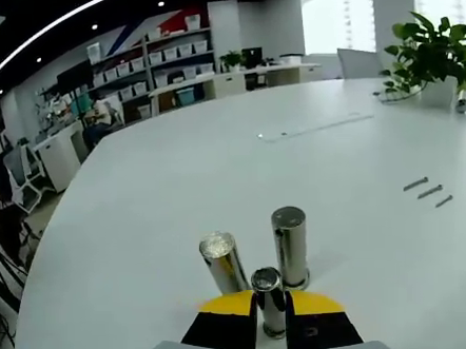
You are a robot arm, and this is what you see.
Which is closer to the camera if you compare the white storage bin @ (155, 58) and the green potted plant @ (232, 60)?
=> green potted plant
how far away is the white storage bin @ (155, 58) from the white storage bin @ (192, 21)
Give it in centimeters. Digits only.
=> 117.4
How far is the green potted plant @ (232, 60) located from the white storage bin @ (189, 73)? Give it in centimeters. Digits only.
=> 191.4
